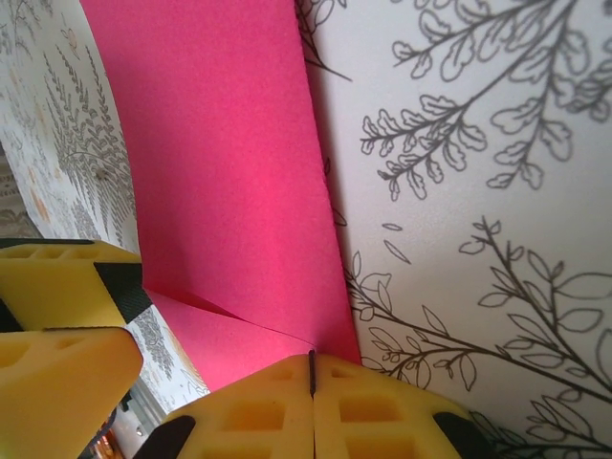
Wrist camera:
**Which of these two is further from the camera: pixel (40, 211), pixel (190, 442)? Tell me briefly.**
It's pixel (40, 211).

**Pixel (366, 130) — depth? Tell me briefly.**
The camera is 61 mm from pixel (366, 130).

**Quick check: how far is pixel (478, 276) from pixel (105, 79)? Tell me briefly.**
Straight line: 146 mm.

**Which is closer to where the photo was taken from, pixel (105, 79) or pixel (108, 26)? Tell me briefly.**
Pixel (108, 26) is nearer the lens.

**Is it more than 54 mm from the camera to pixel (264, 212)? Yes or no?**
yes

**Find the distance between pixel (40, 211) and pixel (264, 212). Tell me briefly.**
Close to 454 mm.

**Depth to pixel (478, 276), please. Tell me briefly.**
It's about 55 mm away.

